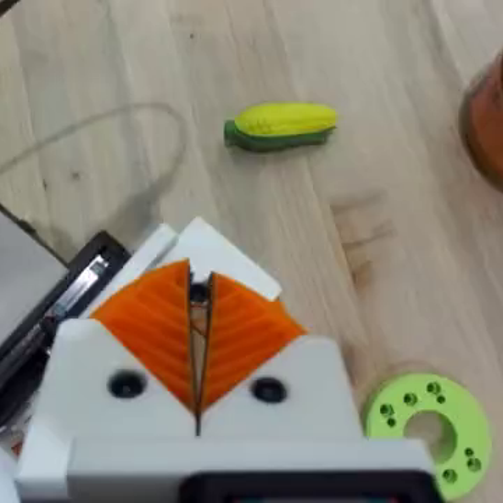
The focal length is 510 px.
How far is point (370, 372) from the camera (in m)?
0.398
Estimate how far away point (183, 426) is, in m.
0.119
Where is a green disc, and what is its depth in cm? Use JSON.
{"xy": [417, 393], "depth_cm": 37.6}
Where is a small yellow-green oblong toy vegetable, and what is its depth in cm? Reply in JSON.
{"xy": [277, 126], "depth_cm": 40.5}
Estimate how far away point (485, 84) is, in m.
0.387
